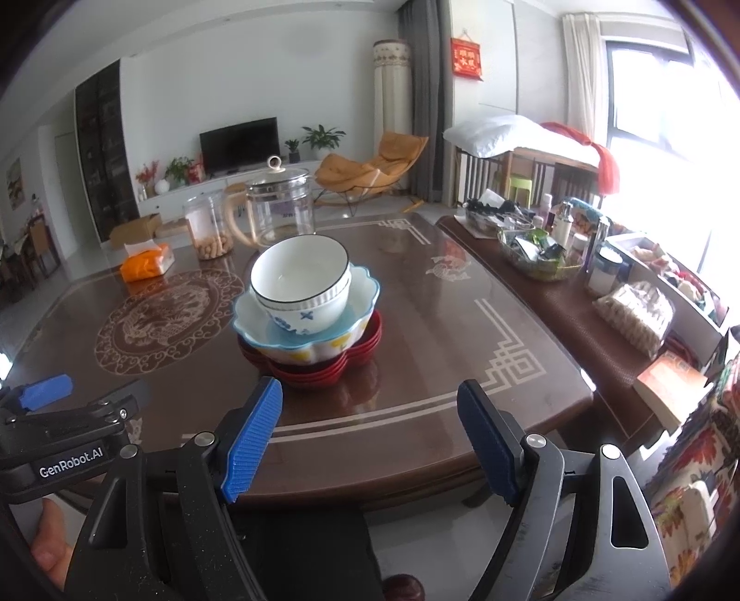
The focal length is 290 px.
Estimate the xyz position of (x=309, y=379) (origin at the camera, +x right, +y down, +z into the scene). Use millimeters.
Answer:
(-58, 75, 282)

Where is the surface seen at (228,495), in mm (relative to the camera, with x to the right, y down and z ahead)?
(-40, 55, 63)

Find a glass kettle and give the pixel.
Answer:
(280, 205)

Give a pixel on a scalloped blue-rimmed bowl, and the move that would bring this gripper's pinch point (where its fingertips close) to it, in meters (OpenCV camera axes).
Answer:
(361, 296), offset (-0.007, -0.048, 0.201)

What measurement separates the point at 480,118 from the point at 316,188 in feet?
5.762

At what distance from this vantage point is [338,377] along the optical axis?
313 millimetres

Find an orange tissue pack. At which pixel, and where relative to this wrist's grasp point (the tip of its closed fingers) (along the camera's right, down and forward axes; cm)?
(148, 263), offset (-54.9, -14.3, 43.2)

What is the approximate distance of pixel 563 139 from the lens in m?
1.494

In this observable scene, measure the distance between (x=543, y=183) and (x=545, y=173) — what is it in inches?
7.05

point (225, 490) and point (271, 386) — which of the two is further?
point (271, 386)

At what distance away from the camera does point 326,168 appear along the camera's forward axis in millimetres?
2170

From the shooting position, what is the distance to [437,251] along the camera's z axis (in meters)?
0.608

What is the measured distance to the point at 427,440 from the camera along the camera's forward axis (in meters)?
0.266

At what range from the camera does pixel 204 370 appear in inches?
13.60

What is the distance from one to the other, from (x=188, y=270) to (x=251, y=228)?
0.189 metres

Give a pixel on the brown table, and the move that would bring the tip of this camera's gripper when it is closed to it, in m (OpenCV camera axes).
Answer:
(440,333), offset (0.104, 0.002, 0.268)

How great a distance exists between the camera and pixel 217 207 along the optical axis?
58.2 cm

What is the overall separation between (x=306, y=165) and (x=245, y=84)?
1.176m

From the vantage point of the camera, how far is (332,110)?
2451 mm

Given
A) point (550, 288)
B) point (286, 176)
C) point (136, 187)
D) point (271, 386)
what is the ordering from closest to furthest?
1. point (271, 386)
2. point (286, 176)
3. point (550, 288)
4. point (136, 187)
